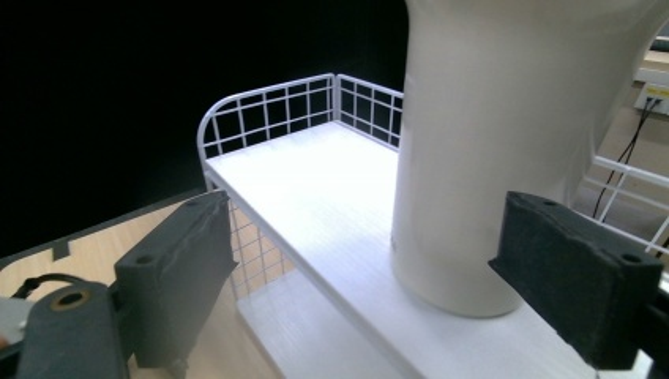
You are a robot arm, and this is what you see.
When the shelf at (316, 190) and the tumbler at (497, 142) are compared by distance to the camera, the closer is the tumbler.
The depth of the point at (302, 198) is 259 millimeters.
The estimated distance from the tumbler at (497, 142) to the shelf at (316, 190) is 162 millimeters.
